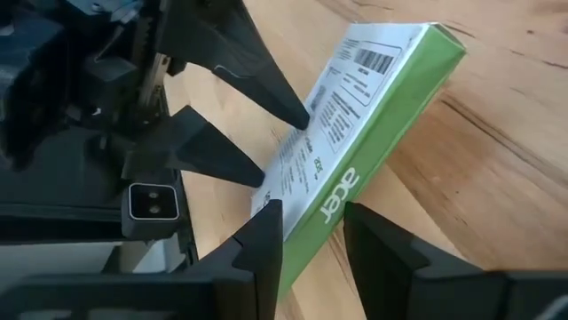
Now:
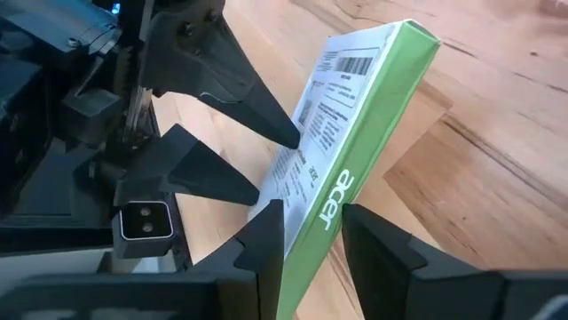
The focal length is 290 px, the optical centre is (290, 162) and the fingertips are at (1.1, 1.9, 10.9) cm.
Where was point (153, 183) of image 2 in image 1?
[162, 160]
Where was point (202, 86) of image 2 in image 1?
[218, 59]
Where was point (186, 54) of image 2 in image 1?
[204, 22]
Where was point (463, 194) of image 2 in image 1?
[457, 168]
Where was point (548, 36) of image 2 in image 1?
[546, 13]
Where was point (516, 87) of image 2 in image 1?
[512, 65]
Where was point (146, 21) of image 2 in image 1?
out of view
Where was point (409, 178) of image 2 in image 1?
[406, 156]
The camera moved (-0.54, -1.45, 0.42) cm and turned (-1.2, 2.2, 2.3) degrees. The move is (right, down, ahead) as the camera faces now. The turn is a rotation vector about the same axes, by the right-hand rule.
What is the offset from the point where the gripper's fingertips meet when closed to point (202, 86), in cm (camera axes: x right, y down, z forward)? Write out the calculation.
In image 1: (218, 59)
Lens distortion: small
Corrected for the turn = (218, 59) rotated by (1.2, -2.2, -2.3) degrees = (201, 54)
Shift in y = 54 - 86 = -32 px
Pixels from centre = 54 - 162 = -108 px
Depth = (focal length · move down - pixels from centre · move ahead) / shift = (290 · (-1.45) - (-108) · 0.42) / (-32) = (-420.5 - (-45.36)) / (-32) = -375.14 / (-32) = 11.7 cm
Right of the camera = (x - centre x) · depth / focal length = (202 - 290) · 11.7 / 290 = -3.6 cm
Down from the camera = (y - centre y) · depth / focal length = (86 - 162) · 11.7 / 290 = -3.1 cm
From the fingertips = (right, down, depth) - fingertips = (-3.6, -3.1, 11.7) - (1.1, 1.9, 10.9) = (-4.7, -5.0, 0.8) cm
Would the fingertips close on that exact spot? no
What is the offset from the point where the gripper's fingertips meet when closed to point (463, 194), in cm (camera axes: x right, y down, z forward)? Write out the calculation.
In image 1: (457, 168)
Lens distortion: small
Corrected for the turn = (457, 168) rotated by (1.2, -2.2, -2.3) degrees = (442, 156)
Shift in y = 156 - 194 = -38 px
Pixels from centre = 156 - 162 = -6 px
Depth = (focal length · move down - pixels from centre · move ahead) / shift = (290 · (-1.45) - (-6) · 0.42) / (-38) = (-420.5 - (-2.52)) / (-38) = -417.98 / (-38) = 11.0 cm
Right of the camera = (x - centre x) · depth / focal length = (463 - 290) · 11.0 / 290 = 6.6 cm
Down from the camera = (y - centre y) · depth / focal length = (194 - 162) · 11.0 / 290 = 1.2 cm
From the fingertips = (right, down, depth) - fingertips = (6.6, 1.2, 11.0) - (1.1, 1.9, 10.9) = (5.5, -0.7, 0.1) cm
Would the fingertips close on that exact spot? no
